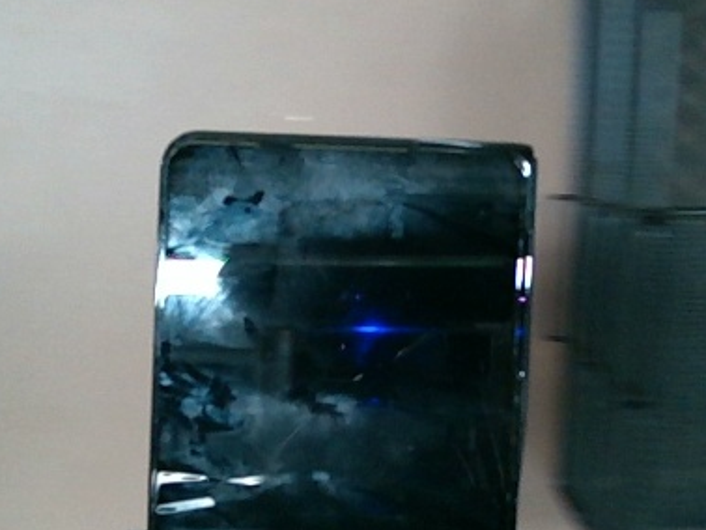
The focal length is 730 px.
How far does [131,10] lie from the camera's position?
0.422 meters

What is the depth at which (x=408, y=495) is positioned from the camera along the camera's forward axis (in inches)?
5.44

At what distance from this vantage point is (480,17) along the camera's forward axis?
16.80 inches

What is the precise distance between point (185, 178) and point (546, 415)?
37.2 centimetres

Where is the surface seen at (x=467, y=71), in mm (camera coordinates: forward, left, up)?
(431, -68, 114)

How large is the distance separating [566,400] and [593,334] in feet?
0.186

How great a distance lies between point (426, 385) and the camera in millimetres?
139

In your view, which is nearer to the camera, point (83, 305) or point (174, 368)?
point (174, 368)

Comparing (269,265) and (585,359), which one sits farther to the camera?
(585,359)

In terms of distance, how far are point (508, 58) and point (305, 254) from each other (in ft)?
1.076

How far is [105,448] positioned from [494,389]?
379 millimetres

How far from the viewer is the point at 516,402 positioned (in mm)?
138

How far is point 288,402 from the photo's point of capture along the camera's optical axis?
14.1 cm

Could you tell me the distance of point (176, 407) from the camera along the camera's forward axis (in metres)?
0.142

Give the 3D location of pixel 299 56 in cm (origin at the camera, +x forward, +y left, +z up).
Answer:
(42.8, 3.1, 12.0)

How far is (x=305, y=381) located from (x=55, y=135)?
347 millimetres

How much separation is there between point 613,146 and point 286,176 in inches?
10.41

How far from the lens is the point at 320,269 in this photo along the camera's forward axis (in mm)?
142

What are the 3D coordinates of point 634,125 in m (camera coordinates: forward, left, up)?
(0.342, -0.134, 0.066)

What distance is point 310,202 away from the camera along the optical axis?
0.142m
